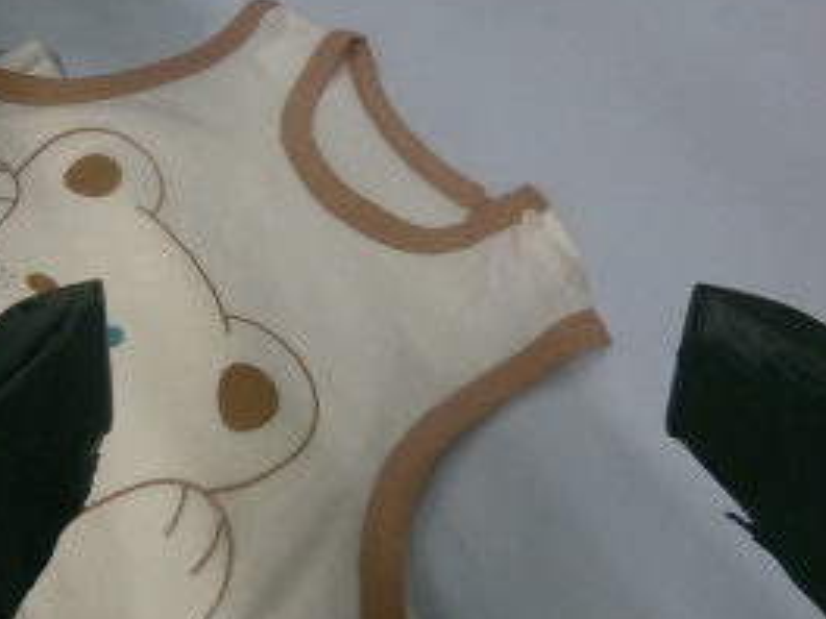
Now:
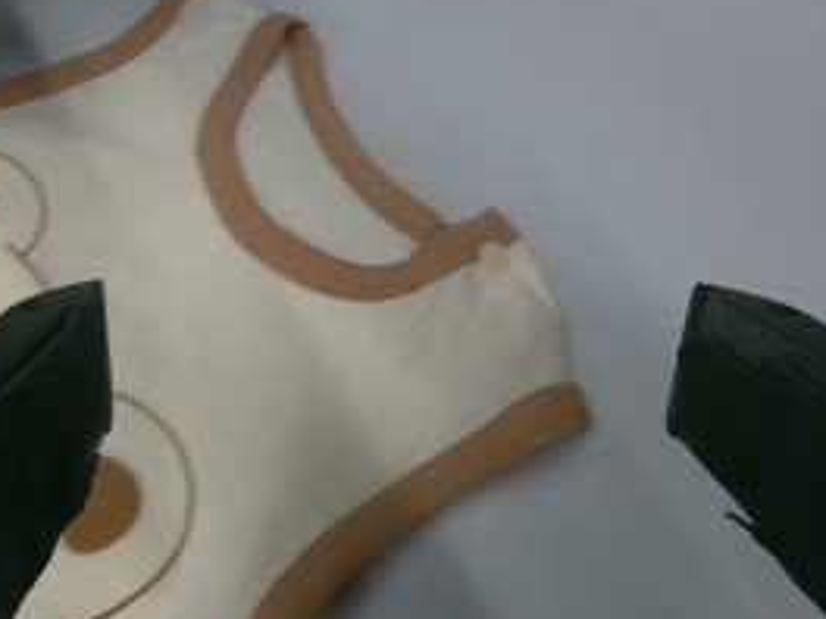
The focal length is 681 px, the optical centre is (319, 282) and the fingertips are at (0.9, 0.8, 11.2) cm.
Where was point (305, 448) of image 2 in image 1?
[396, 360]
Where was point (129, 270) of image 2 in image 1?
[238, 228]
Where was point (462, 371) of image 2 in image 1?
[513, 302]
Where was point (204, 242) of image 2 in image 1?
[297, 207]
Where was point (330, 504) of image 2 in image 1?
[422, 399]
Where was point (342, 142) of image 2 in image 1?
[401, 133]
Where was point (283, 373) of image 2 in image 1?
[372, 306]
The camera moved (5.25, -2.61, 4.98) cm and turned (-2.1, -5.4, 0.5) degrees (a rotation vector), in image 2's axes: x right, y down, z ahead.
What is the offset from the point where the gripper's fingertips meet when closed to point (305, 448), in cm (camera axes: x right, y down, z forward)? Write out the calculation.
In image 1: (396, 360)
Lens distortion: small
With the camera's turn undone = (396, 360) rotated by (2.1, 5.4, -0.5) degrees = (462, 335)
Shift in x = 462 - 305 = 157 px
Pixels from centre = 462 - 319 = 143 px
Depth = (focal length * move right - pixels from centre * move ahead) / shift = (681 * 5.25 - 143 * 4.98) / 157 = (3575.25 - 712.14) / 157 = 2863.11 / 157 = 18.2 cm
Right of the camera = (x - centre x) * depth / focal length = (305 - 319) * 18.2 / 681 = -0.4 cm
Down from the camera = (y - centre y) * depth / focal length = (448 - 282) * 18.2 / 681 = 4.4 cm
From the fingertips = (right, down, depth) - fingertips = (-0.4, 4.4, 18.2) - (0.9, 0.8, 11.2) = (-1.3, 3.6, 7.0) cm
Is that point where the fingertips would close? no
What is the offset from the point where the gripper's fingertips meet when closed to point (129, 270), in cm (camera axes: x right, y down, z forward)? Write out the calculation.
In image 1: (238, 228)
Lens distortion: small
With the camera's turn undone = (238, 228) rotated by (2.1, 5.4, -0.5) degrees = (302, 204)
Shift in x = 302 - 129 = 173 px
Pixels from centre = 302 - 319 = -17 px
Depth = (focal length * move right - pixels from centre * move ahead) / shift = (681 * 5.25 - (-17) * 4.98) / 173 = (3575.25 - (-84.66)) / 173 = 3659.91 / 173 = 21.2 cm
Right of the camera = (x - centre x) * depth / focal length = (129 - 319) * 21.2 / 681 = -5.9 cm
Down from the camera = (y - centre y) * depth / focal length = (270 - 282) * 21.2 / 681 = -0.4 cm
From the fingertips = (right, down, depth) - fingertips = (-5.9, -0.4, 21.2) - (0.9, 0.8, 11.2) = (-6.8, -1.2, 10.0) cm
Is that point where the fingertips would close? no
